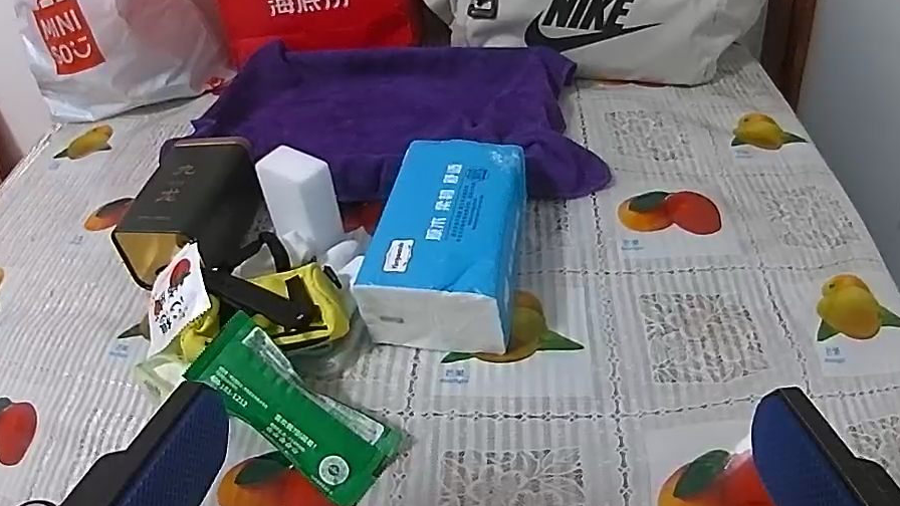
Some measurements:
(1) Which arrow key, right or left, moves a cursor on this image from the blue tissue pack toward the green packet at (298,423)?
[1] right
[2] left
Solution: [2] left
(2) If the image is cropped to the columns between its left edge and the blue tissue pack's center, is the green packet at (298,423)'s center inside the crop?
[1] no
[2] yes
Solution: [2] yes
